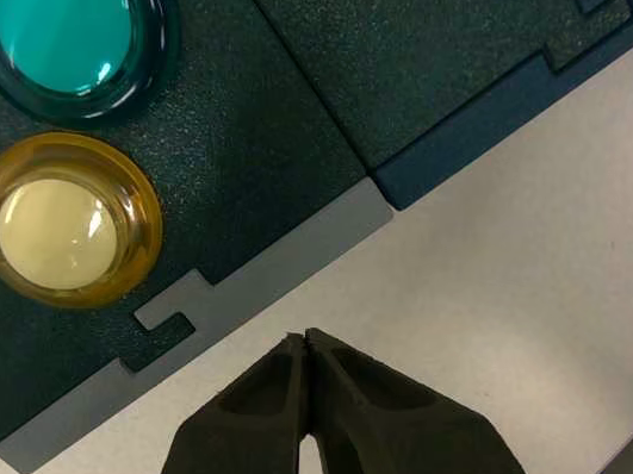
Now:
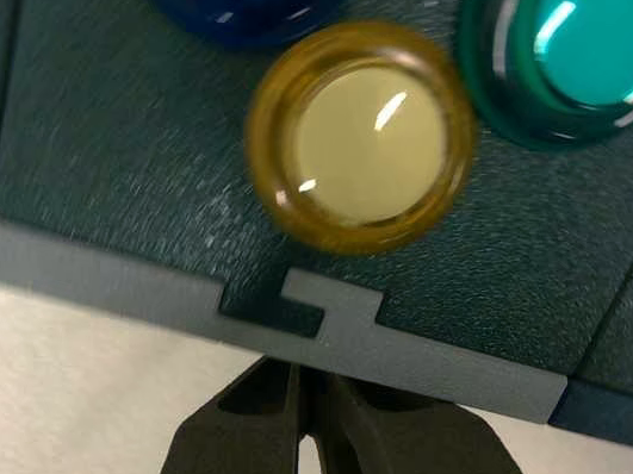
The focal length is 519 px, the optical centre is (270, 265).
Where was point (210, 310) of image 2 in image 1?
moved
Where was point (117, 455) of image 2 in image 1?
out of view
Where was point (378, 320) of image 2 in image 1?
moved
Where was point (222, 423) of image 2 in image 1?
on the gripper
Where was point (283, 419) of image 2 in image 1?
on the gripper
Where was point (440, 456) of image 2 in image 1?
on the gripper
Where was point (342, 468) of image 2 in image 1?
on the gripper
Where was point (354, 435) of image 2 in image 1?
on the gripper
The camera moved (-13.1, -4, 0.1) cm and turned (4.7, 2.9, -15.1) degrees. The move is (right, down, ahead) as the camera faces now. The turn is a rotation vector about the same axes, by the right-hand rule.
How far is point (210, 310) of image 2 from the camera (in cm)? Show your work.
Same point in image 1: it moved, so can't triangulate
Estimated depth ≈ 8.4 cm
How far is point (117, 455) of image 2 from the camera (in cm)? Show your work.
Same point in image 1: out of view, so can't triangulate
Estimated depth ≈ 18.9 cm
